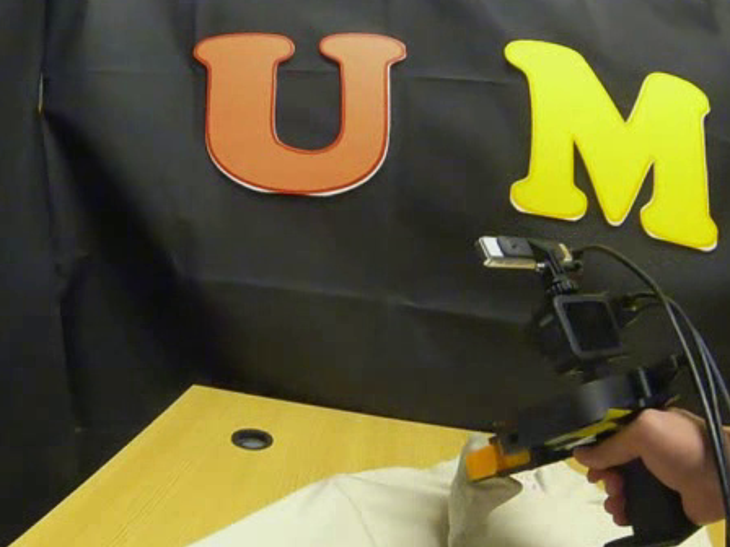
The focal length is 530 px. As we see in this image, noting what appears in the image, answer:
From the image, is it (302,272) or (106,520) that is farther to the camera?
(302,272)

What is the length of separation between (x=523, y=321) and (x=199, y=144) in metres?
0.546

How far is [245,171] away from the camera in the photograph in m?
0.736

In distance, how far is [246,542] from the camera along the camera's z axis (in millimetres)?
355

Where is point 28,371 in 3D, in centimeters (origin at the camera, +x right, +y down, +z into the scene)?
(-50.3, 16.0, 65.1)

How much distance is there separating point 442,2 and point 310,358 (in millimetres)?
657

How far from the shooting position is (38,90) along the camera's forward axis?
2.166 ft

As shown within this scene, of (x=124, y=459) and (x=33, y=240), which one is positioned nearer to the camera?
(x=124, y=459)

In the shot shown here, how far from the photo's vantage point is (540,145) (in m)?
0.693

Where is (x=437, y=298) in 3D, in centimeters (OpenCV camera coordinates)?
(10.3, 3.7, 72.9)

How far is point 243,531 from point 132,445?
0.203 meters

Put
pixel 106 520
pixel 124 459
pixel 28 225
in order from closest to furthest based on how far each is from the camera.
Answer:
1. pixel 106 520
2. pixel 124 459
3. pixel 28 225

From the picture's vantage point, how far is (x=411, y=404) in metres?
0.742

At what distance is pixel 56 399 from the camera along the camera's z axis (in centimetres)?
69.0

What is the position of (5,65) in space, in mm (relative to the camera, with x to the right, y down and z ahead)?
(-496, -399, 605)

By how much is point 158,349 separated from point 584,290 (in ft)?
2.156

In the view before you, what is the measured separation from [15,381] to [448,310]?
0.655 metres

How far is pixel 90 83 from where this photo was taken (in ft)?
2.265

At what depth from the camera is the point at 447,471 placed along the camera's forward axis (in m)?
0.539

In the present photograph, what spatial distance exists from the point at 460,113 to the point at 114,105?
1.665 ft

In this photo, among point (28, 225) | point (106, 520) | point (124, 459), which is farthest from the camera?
point (28, 225)

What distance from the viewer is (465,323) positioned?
72.8 centimetres

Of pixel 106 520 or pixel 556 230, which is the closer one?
pixel 106 520
